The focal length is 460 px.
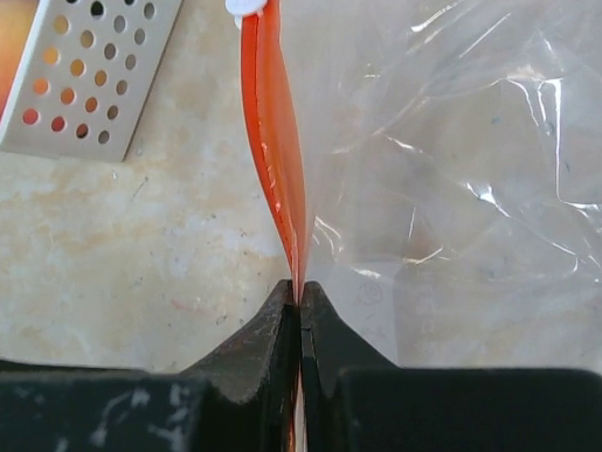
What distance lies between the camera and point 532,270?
196mm

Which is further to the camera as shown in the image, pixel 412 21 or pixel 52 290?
pixel 52 290

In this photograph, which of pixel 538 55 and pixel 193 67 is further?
pixel 193 67

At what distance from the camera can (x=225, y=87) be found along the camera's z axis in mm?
260

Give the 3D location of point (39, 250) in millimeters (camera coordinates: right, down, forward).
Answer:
(-176, 16, 309)

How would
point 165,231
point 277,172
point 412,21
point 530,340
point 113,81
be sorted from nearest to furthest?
point 277,172 < point 530,340 < point 412,21 < point 113,81 < point 165,231

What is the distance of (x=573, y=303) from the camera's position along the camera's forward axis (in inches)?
7.44

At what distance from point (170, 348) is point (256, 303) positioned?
0.063 metres

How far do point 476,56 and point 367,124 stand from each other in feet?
0.191

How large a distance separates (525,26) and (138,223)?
0.230m

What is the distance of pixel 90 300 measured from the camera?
289 millimetres

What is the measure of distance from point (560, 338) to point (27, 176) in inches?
13.16

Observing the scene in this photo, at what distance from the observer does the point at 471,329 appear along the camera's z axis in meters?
0.204

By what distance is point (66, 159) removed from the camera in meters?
0.304

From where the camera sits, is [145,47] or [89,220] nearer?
[145,47]

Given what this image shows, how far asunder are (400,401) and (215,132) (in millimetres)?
244

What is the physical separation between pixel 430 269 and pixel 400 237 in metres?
0.020

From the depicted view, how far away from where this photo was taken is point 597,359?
7.26 inches

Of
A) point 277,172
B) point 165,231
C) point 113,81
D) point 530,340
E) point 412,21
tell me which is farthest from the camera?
point 165,231

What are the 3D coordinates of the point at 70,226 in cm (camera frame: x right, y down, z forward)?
(-14.9, 0.0, 29.9)

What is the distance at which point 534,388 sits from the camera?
1.31 inches

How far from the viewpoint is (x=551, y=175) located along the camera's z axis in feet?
0.639

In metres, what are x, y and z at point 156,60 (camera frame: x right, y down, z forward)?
(-0.085, -0.097, 0.270)
